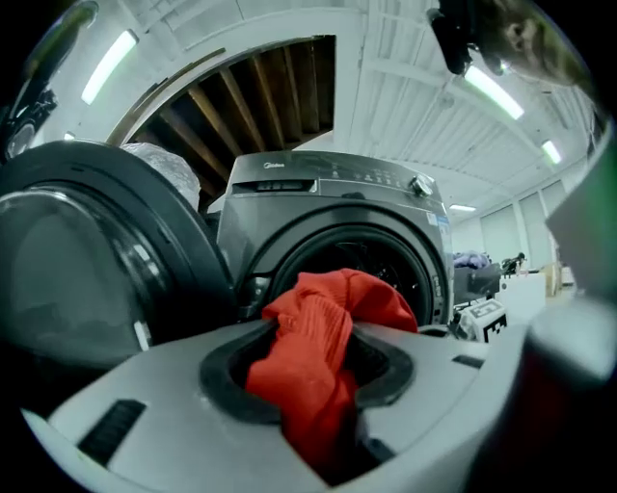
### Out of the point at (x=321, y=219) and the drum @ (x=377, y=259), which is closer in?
point at (x=321, y=219)

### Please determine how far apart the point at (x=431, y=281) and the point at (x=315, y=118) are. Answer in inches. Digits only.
81.6

